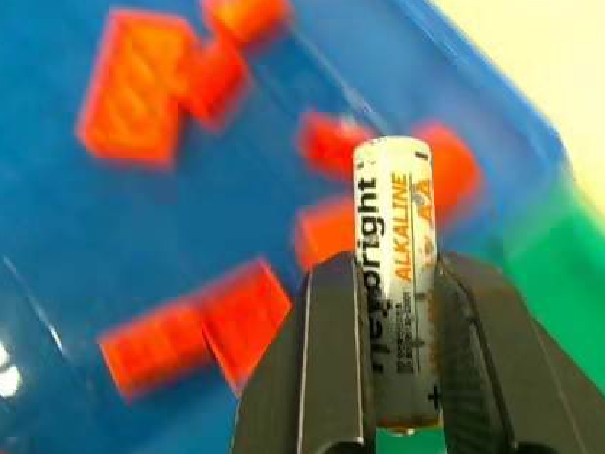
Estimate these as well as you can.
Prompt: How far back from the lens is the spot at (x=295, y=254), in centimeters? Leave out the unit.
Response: 20.5

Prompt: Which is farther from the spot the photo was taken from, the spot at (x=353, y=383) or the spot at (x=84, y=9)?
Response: spot at (x=84, y=9)

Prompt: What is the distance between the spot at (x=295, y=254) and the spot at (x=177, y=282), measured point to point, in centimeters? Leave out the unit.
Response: 4.3

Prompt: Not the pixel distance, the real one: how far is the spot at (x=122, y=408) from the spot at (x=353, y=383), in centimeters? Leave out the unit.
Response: 14.6

